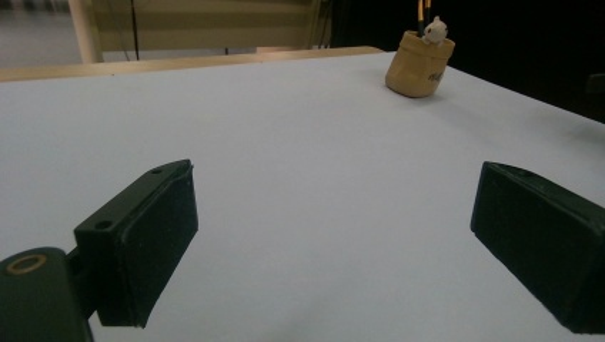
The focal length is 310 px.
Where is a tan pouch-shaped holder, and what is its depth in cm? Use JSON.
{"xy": [414, 74], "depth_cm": 42.9}
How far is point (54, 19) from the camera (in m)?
2.52
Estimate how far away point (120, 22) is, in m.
1.29
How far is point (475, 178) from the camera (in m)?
0.30
